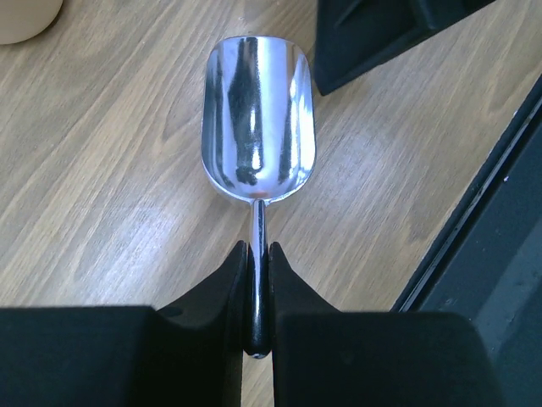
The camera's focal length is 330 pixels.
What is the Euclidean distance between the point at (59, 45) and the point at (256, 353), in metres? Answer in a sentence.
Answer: The distance separating the point at (59, 45) and the point at (256, 353) is roughly 0.205 metres.
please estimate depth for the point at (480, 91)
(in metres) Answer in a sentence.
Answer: The point at (480, 91) has a depth from the camera of 0.228 metres.
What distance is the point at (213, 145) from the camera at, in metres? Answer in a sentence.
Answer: Along the camera's viewing axis, the point at (213, 145) is 0.159 metres out.
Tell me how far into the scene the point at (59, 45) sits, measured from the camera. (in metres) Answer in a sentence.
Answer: Looking through the camera, the point at (59, 45) is about 0.194 metres away.
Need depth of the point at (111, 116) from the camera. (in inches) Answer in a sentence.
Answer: The point at (111, 116) appears at a camera distance of 7.8 inches.
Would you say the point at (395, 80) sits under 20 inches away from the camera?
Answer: yes
